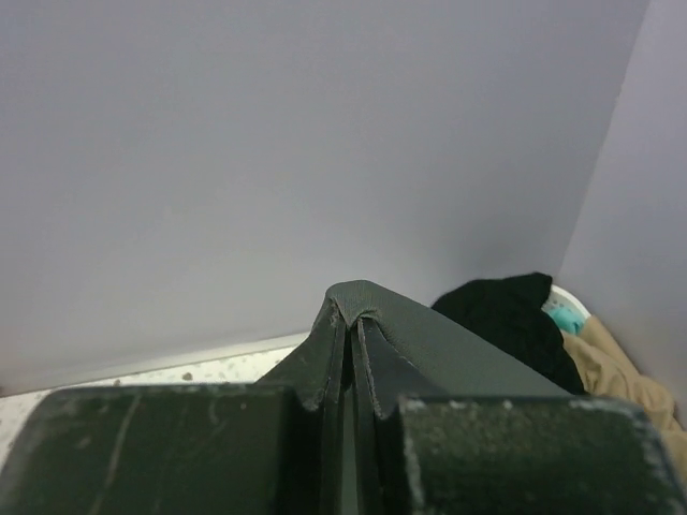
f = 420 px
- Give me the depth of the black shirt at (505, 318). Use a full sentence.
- The black shirt at (505, 318) lies at roughly 58.9 cm from the camera.
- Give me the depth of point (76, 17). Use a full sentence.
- Point (76, 17) lies at roughly 37.8 cm from the camera.
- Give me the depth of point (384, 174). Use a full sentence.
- Point (384, 174) lies at roughly 53.4 cm from the camera.
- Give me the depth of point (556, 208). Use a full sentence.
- Point (556, 208) lies at roughly 61.0 cm from the camera.
